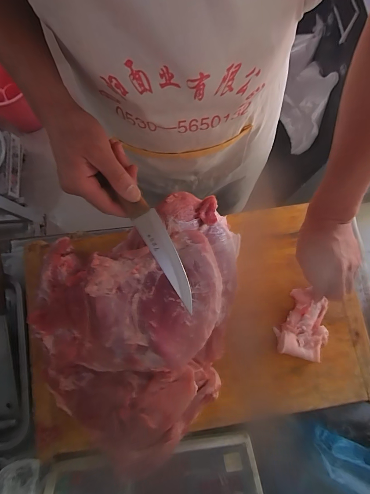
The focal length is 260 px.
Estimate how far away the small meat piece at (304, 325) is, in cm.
45.7
